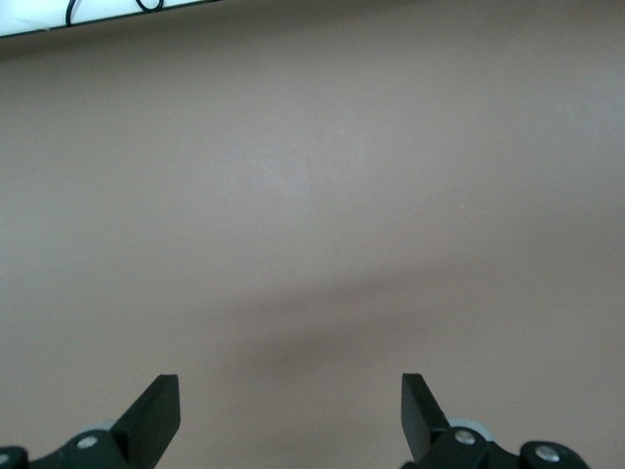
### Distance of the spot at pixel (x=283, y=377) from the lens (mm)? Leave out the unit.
571

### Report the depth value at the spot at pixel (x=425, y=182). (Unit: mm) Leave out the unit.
553

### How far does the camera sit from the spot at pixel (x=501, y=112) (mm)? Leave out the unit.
546

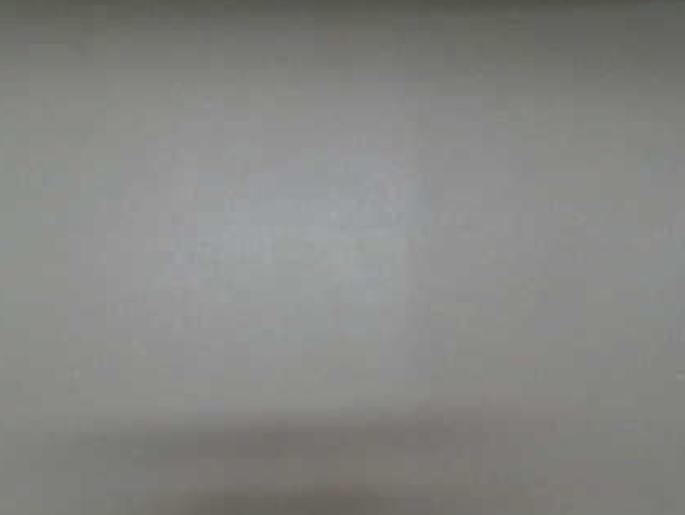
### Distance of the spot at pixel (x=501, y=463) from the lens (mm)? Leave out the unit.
489

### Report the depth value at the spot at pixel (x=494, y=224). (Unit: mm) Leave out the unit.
505

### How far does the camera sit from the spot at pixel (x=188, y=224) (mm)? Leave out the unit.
487

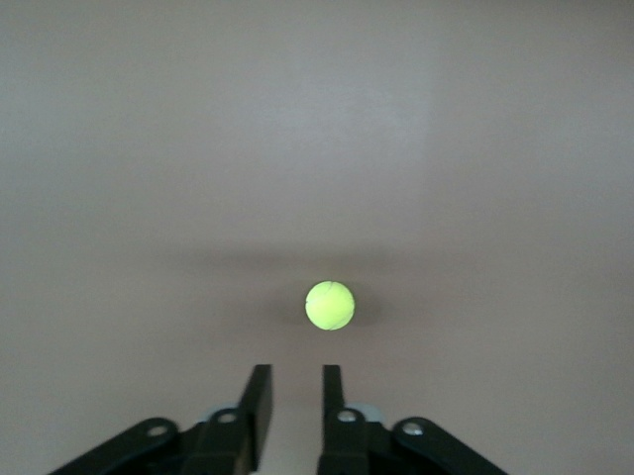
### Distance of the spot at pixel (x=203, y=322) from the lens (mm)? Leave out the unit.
545

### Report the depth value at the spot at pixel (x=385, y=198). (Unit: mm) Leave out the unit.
514

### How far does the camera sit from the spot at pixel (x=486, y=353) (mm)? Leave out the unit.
554

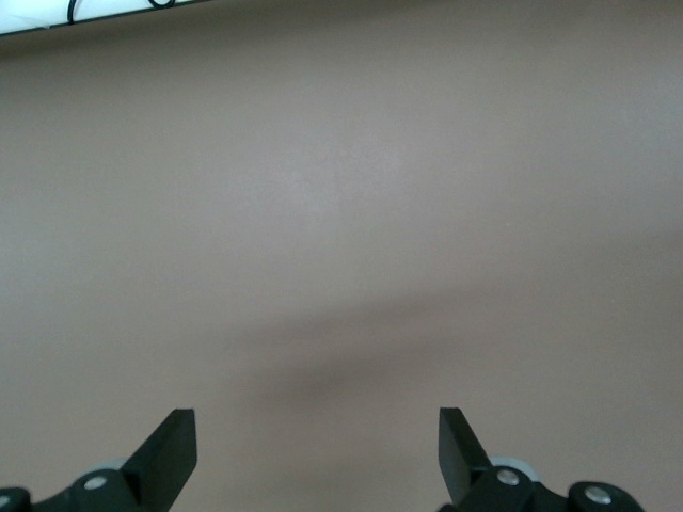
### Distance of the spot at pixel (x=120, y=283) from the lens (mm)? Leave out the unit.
552

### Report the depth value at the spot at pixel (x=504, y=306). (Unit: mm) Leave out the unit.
559

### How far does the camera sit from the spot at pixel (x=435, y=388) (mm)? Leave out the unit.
567

